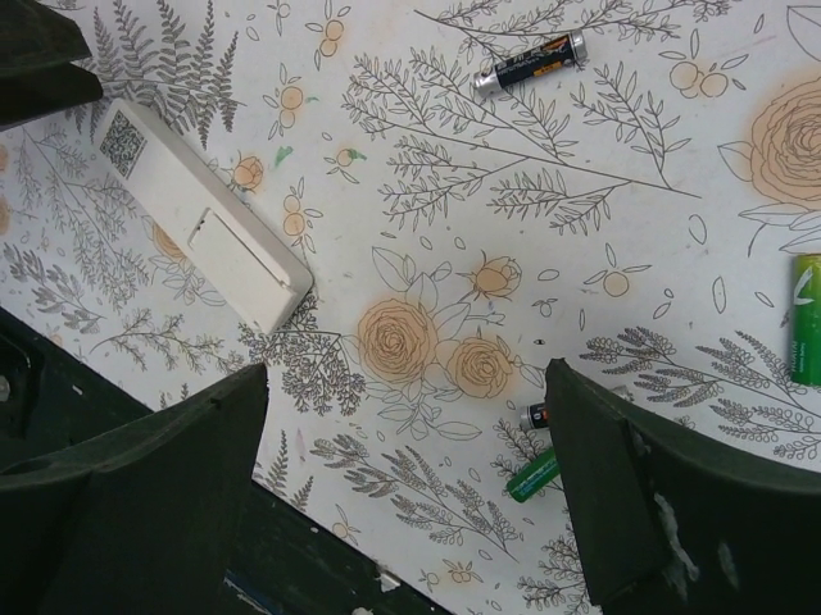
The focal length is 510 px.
- sideways alignment to the dark battery at (x=566, y=50) (cm): 6 to the right
- the green battery at (x=543, y=468) from gripper fingertips (cm): 9
- the dark battery at (x=566, y=50) along-axis offset from the gripper tips (cm): 11
